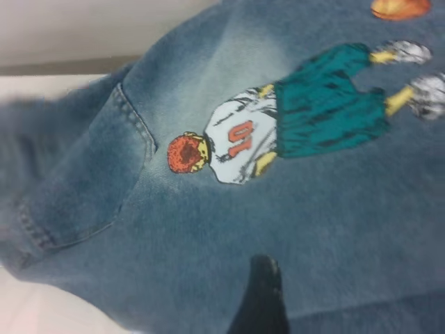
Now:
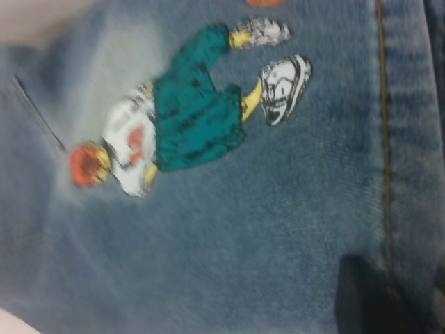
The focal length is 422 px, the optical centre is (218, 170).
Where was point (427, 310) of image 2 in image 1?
on the gripper
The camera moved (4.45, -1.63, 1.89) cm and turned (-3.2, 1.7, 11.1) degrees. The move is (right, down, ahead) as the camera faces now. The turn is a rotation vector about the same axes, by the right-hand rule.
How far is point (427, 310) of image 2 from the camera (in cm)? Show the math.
In image 1: it moves with the camera, so can't triangulate
Estimated depth ≈ 11.3 cm
